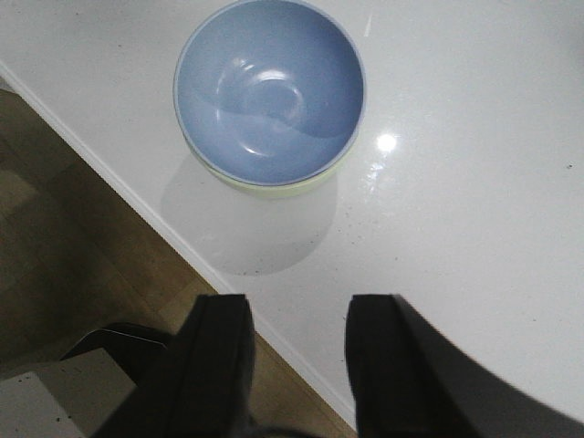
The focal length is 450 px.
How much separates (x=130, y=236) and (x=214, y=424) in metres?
1.186

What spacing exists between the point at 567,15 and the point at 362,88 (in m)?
0.276

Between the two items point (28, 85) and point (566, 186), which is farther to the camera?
point (28, 85)

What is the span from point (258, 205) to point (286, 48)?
0.125m

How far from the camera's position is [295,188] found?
0.310 meters

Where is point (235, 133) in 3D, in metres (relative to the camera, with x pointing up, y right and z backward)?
(0.060, -0.043, -0.363)

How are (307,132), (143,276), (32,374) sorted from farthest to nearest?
(143,276) > (32,374) > (307,132)

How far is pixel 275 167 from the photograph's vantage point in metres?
0.353

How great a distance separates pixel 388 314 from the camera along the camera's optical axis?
100 mm

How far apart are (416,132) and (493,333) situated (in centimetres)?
17.3

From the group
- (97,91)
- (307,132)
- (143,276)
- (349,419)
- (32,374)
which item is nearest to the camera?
(349,419)

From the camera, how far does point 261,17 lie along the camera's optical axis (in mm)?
331

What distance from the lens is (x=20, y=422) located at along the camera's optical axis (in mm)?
577

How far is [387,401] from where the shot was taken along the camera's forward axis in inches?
3.10

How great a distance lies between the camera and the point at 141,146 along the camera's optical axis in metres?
0.386

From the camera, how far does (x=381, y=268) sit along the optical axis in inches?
13.56

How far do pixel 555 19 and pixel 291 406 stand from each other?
2.915 ft

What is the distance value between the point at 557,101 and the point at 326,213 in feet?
0.773

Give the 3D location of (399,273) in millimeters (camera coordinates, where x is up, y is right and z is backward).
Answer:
(-49, 84, -343)

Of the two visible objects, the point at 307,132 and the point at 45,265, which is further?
the point at 45,265

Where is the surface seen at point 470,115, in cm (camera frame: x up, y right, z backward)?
(8.2, 16.0, -39.8)

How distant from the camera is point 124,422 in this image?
7.2cm

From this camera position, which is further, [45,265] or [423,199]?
[45,265]
